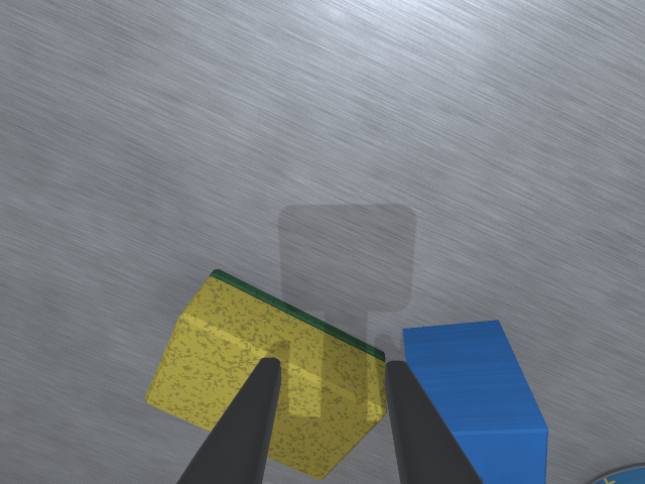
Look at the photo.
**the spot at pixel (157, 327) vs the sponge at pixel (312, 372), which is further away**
the spot at pixel (157, 327)

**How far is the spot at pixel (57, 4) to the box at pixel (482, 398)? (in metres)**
0.213 metres

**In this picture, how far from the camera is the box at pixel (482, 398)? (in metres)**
0.138 metres

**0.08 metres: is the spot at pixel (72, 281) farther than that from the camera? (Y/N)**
Y

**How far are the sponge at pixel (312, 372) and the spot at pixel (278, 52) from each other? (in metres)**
0.125 metres

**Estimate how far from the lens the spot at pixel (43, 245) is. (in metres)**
0.188 metres

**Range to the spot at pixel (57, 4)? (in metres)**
0.137 metres

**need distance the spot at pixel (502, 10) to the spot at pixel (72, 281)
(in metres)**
0.226 metres

